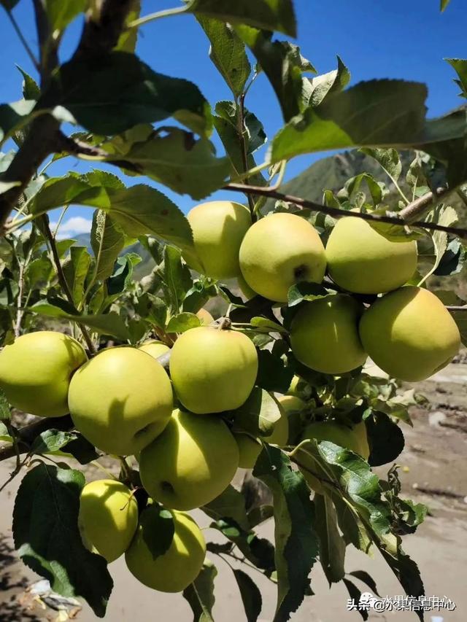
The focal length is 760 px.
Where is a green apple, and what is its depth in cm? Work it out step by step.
Location: (120, 399)
Endpoints: (112, 452), (130, 347)
Size in the image = √((130 − 112)² + (452 − 347)²) = 107 px
True size ≈ 7.1 cm
Depth = focal length × true size / size in the image = 760 × 7.1 / 107 = 50.4 cm
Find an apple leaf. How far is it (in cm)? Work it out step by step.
Location: (290, 529)
Endpoints: (279, 450), (295, 610)
Size in the image = √((295 − 279)² + (610 − 450)²) = 161 px
True size ≈ 11.4 cm
Depth = focal length × true size / size in the image = 760 × 11.4 / 161 = 53.8 cm
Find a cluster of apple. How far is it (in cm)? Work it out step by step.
Location: (352, 269)
Endpoints: (188, 214), (455, 352)
Size in the image = √((455 − 188)² + (352 − 214)²) = 301 px
True size ≈ 22.3 cm
Depth = focal length × true size / size in the image = 760 × 22.3 / 301 = 56.3 cm
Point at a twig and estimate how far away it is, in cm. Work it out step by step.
Location: (64, 280)
Endpoints: (42, 216), (92, 353)
Size in the image = √((92 − 42)² + (353 − 216)²) = 146 px
True size ≈ 11.0 cm
Depth = focal length × true size / size in the image = 760 × 11.0 / 146 = 57.3 cm
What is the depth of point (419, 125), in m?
0.402
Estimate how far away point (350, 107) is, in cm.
39.9
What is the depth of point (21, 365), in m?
0.532
